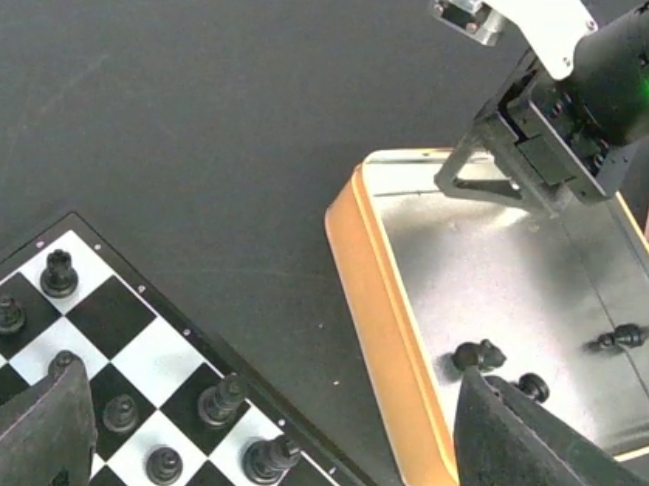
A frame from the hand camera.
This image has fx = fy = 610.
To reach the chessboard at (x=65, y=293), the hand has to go left.
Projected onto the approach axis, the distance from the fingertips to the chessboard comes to 167 mm.
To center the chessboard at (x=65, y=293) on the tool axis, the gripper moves 102 mm left and 95 mm down.
